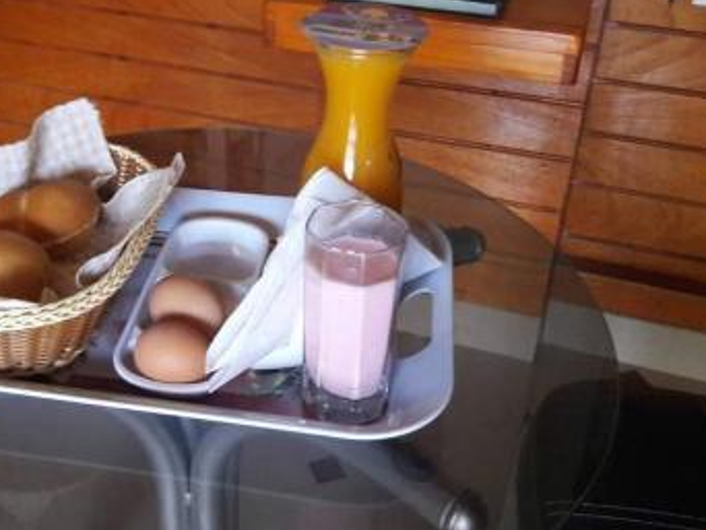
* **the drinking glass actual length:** 14.5 cm
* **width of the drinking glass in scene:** 6.0 cm
